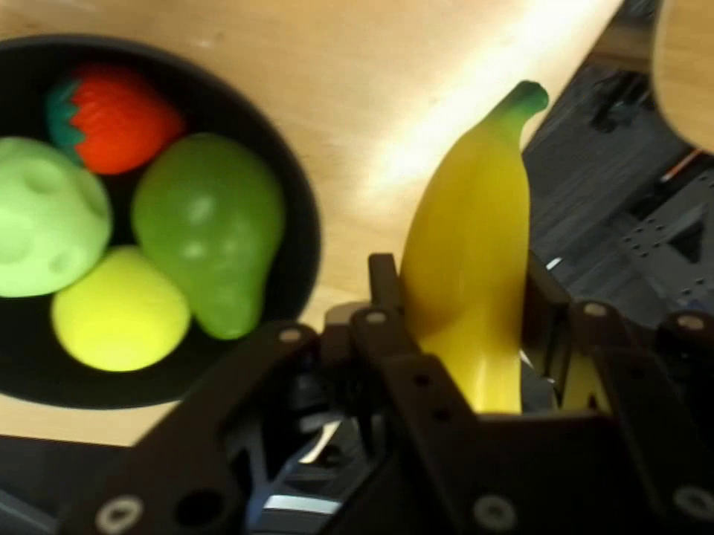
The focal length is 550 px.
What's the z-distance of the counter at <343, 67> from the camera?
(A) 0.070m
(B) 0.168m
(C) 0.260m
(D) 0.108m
C
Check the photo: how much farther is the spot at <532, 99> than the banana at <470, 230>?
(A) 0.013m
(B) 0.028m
B
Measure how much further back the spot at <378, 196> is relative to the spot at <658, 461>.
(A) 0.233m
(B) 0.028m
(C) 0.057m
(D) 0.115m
A
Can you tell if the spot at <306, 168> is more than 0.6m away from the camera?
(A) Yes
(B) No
B
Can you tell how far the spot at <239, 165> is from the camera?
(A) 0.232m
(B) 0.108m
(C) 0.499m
A
